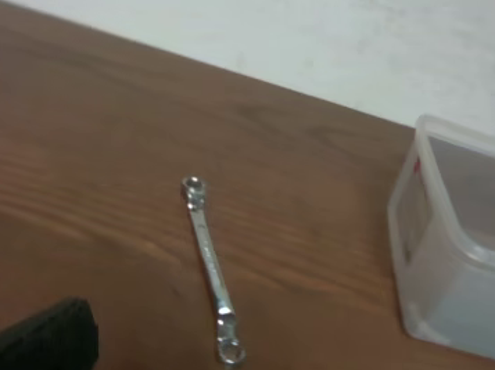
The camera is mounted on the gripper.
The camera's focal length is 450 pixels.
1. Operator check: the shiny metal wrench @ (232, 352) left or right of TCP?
Pretty sure it's left.
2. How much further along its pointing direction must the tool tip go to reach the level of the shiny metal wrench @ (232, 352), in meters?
0.120 m ahead.
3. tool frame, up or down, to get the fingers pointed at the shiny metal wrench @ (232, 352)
Shift down.
